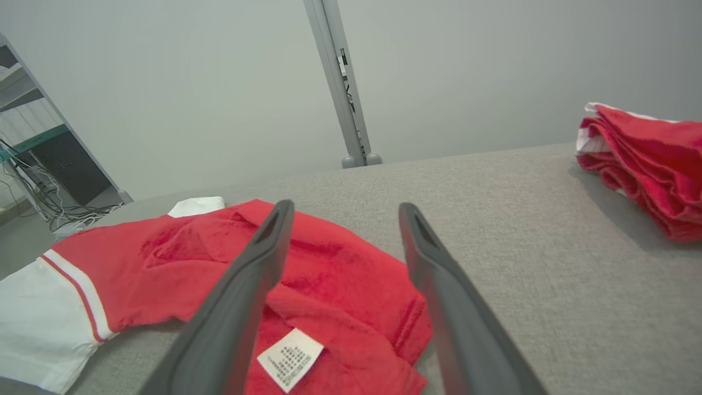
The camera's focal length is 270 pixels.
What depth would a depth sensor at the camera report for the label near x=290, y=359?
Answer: 152mm
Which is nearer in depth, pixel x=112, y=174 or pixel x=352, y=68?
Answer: pixel x=352, y=68
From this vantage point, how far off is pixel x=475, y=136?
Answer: 633mm
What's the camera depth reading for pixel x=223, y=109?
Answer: 752mm
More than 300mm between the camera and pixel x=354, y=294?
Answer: no
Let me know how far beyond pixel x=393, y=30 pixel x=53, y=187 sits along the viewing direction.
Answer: 1133mm
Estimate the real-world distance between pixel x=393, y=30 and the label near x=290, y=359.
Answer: 599mm
